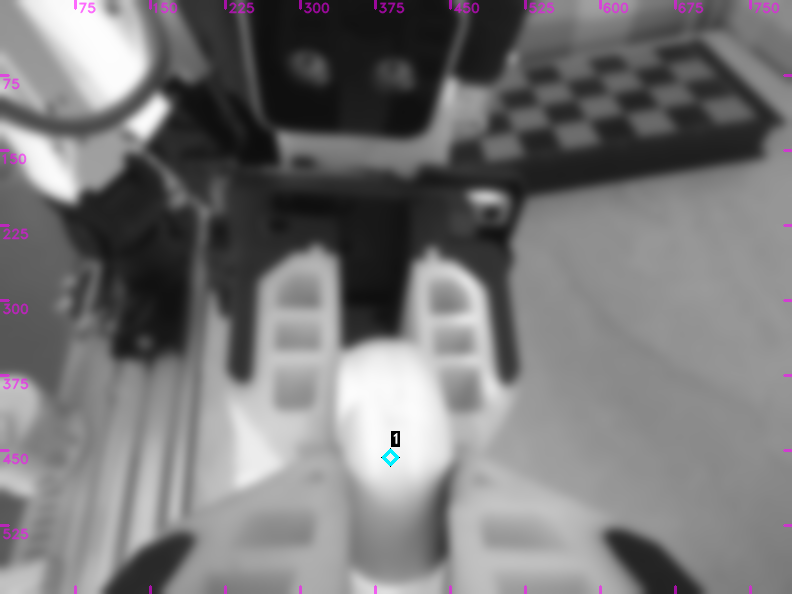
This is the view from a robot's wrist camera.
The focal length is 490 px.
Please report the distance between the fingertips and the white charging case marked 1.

1.8 cm.

